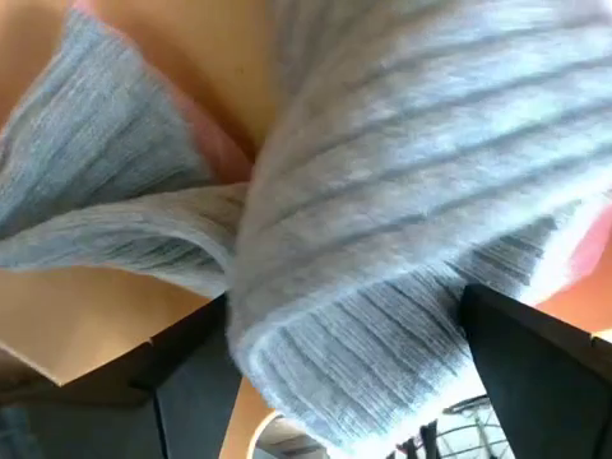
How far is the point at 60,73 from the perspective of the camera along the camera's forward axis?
9.6 cm

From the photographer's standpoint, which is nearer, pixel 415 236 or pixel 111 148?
pixel 415 236

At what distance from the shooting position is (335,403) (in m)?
0.10

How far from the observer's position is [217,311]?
0.287 ft

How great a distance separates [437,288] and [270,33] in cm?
7.2

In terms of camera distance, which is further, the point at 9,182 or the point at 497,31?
the point at 9,182

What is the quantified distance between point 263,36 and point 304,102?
0.079ft

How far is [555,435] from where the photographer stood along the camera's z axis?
2.72 inches

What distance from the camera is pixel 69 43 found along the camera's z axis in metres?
0.09

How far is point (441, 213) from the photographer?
78 mm

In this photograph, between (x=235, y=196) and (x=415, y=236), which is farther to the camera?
(x=235, y=196)

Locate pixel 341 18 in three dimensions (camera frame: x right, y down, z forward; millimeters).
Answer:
(8, -45, 87)

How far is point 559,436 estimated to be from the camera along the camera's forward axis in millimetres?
68

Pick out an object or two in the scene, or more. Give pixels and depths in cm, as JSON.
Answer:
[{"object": "grey ribbed sock", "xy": [418, 191], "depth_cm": 7.8}]

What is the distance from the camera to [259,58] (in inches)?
3.97

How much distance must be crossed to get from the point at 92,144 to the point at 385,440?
0.10 meters

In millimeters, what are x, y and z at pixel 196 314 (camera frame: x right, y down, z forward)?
(-22, 17, 86)

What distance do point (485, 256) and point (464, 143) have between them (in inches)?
1.28
